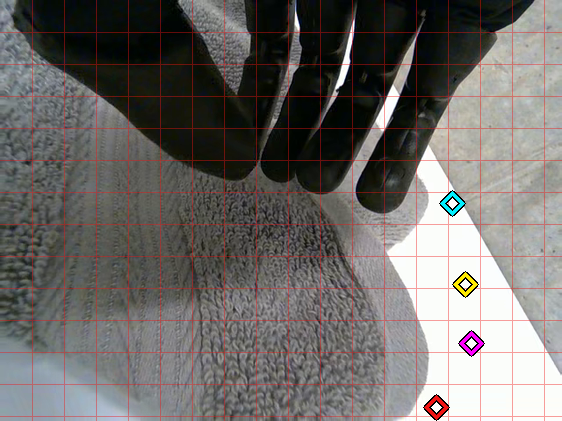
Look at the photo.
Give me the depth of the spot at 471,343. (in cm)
33.1

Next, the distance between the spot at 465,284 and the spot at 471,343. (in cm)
7.6

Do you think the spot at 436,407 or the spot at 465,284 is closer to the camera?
spot at 436,407

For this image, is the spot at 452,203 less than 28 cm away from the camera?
No

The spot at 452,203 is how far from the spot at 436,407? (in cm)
31.2

